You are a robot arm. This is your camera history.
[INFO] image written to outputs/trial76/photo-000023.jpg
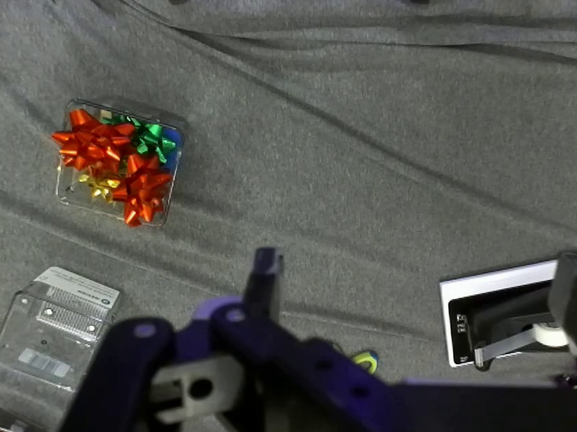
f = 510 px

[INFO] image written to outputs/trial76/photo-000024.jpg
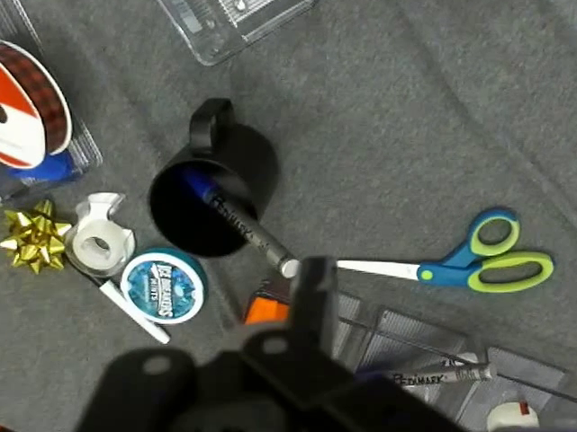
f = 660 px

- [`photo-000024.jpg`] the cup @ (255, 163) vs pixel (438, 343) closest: cup @ (255, 163)
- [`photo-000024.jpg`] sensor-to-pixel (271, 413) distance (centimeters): 11.2
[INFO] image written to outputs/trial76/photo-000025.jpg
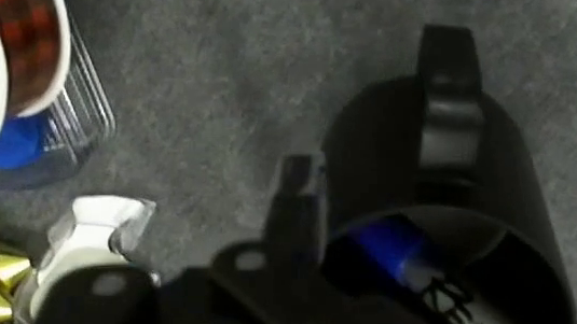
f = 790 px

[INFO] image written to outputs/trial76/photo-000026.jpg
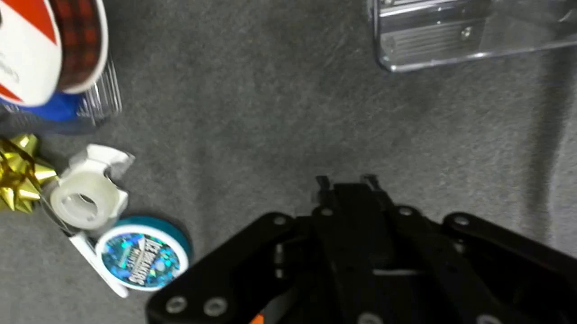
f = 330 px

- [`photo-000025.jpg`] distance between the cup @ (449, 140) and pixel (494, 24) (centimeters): 9.4
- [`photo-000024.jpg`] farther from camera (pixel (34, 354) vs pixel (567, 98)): pixel (34, 354)
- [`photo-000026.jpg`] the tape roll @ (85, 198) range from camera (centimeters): 26.1
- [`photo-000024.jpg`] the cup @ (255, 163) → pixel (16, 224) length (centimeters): 26.8
